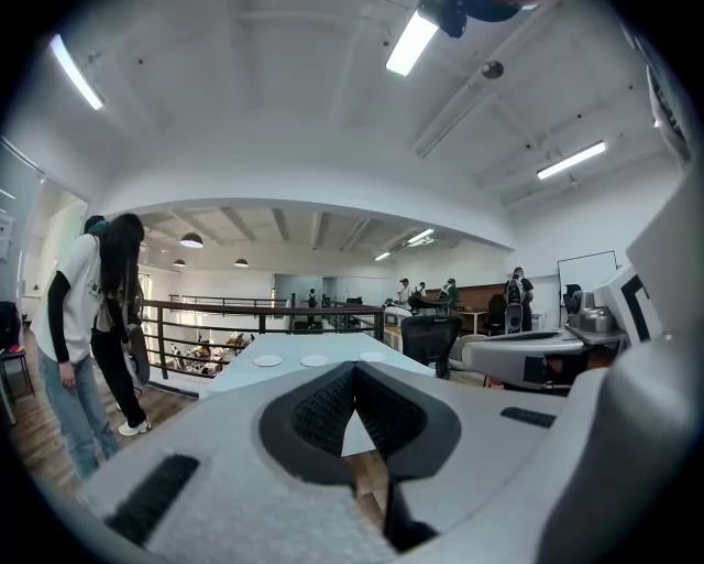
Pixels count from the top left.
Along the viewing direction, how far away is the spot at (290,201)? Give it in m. 1.63
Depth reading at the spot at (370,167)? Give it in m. 1.96
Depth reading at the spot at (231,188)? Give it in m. 1.46
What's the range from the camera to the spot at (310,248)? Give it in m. 6.11
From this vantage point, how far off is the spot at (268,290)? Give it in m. 5.63
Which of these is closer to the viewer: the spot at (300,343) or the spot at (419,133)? spot at (300,343)
